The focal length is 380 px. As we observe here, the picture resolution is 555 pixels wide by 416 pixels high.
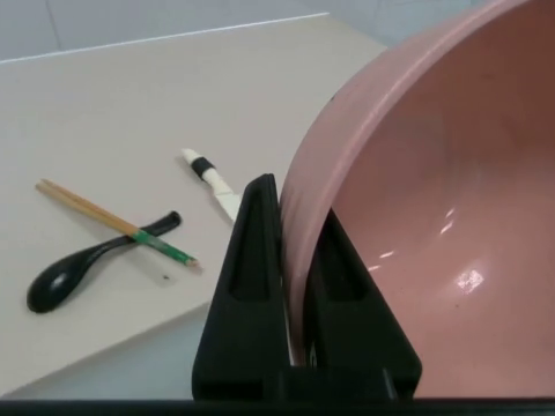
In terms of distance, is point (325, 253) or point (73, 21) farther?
point (73, 21)

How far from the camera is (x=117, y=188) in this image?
1.517 ft

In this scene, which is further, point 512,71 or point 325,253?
point 512,71

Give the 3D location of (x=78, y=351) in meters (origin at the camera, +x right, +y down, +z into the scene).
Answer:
(-0.171, 0.123, 0.312)

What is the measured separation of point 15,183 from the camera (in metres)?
0.452

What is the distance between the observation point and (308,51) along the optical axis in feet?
2.726

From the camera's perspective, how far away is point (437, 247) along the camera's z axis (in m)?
0.162

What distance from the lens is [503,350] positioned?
0.507 ft

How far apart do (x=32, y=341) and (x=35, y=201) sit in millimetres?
186

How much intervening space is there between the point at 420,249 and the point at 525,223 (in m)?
0.043

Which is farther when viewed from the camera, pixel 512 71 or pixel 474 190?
pixel 474 190

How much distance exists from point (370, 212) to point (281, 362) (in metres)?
0.093

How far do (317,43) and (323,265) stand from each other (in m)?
0.877

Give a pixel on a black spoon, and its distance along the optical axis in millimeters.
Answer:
(73, 277), 344 millimeters

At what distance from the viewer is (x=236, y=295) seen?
0.265 feet

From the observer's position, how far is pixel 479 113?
142 millimetres

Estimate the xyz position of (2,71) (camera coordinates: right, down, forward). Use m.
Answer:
(-0.489, -0.244, 0.648)

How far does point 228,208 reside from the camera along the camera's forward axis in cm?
44.2
